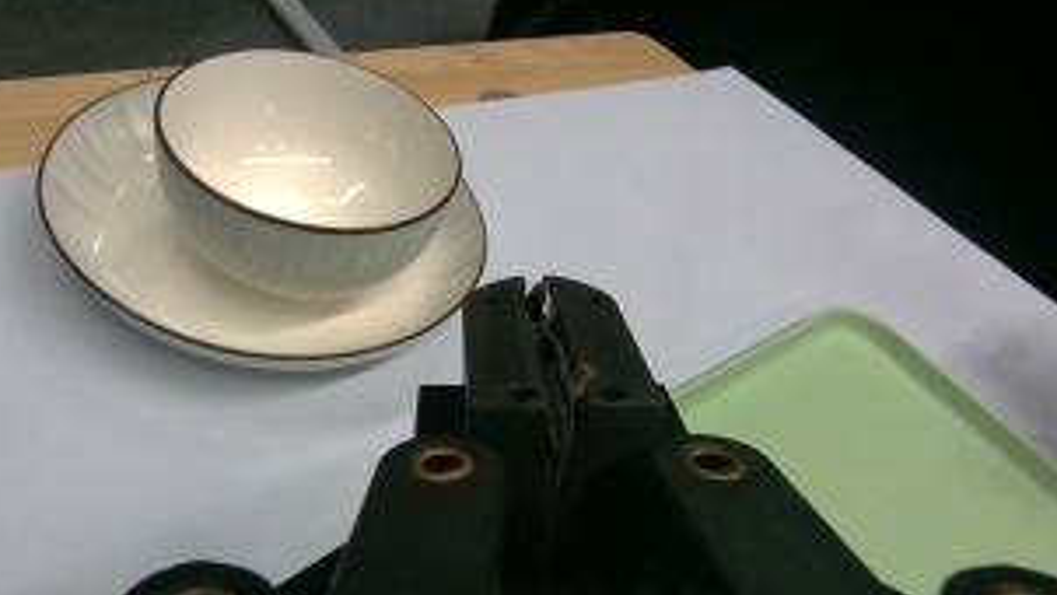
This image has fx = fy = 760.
the bowl at column 309, row 155, width
Tell me briefly. Probably around 110 mm.
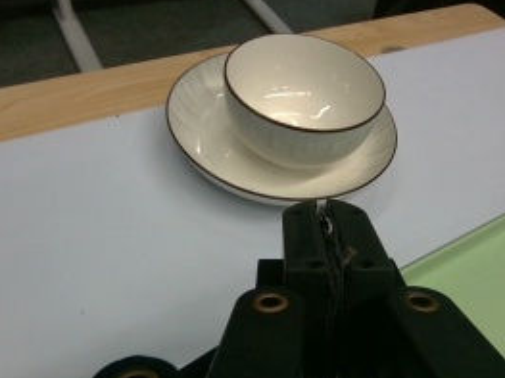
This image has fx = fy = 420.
the cream bowl at column 304, row 85, width
Tell me briefly. Probably around 108 mm.
